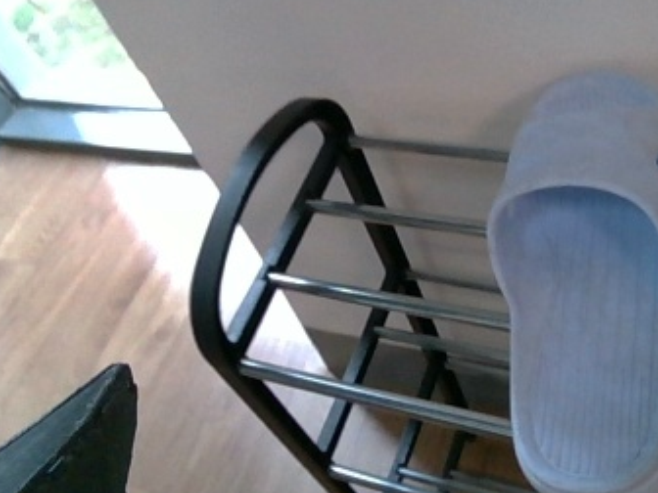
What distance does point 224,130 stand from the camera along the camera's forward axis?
2.087ft

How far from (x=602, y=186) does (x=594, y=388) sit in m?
0.092

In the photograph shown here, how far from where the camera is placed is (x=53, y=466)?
0.265ft

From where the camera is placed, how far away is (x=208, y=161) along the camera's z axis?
2.266ft

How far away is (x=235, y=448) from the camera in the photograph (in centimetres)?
109.6

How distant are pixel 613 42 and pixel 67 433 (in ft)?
1.291

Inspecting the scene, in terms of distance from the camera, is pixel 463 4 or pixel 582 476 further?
pixel 463 4

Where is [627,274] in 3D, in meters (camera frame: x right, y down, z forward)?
(0.145, 0.014, 0.369)

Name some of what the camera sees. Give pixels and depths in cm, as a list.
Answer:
- slide (602,310): 36.5 cm

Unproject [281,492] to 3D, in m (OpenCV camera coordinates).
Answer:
(-0.060, 0.318, 1.030)

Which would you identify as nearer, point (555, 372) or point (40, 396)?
point (555, 372)

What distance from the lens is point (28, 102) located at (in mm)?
1804

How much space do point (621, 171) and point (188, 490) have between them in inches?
34.48

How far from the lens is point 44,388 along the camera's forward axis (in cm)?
129.0

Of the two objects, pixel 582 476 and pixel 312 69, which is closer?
pixel 582 476

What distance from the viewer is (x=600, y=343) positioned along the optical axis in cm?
35.7

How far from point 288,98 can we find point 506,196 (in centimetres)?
23.9

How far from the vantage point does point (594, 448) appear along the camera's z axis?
33.1 cm
